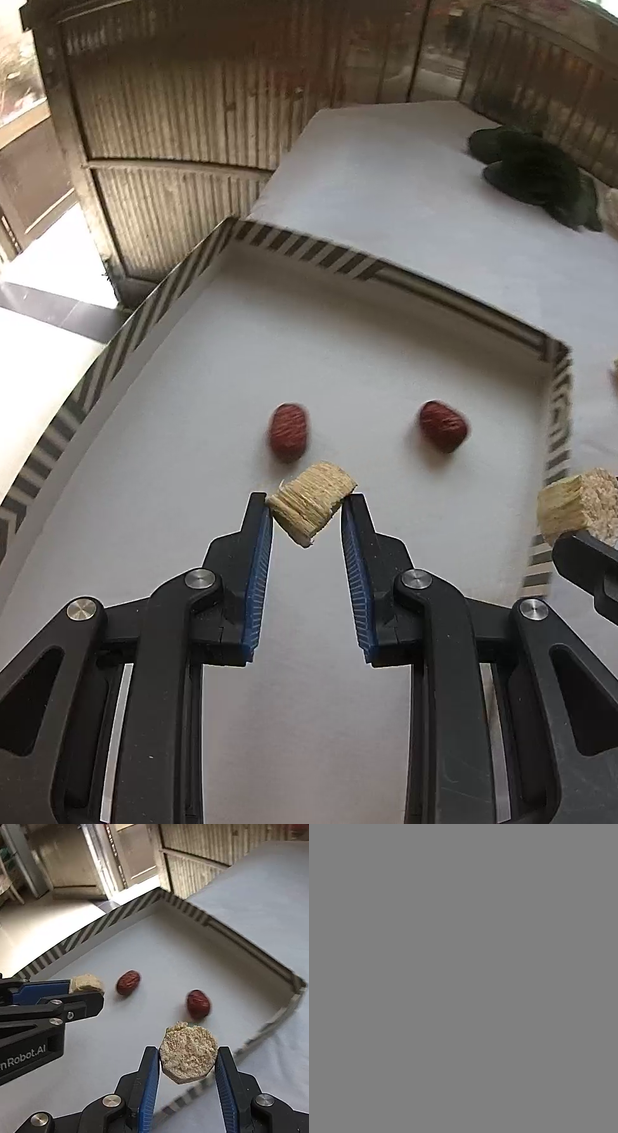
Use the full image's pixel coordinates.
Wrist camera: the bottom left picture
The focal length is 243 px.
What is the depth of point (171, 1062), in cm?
11.2
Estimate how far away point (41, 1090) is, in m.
0.189
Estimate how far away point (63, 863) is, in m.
1.700
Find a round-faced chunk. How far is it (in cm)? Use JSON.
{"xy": [188, 1056], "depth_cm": 11.3}
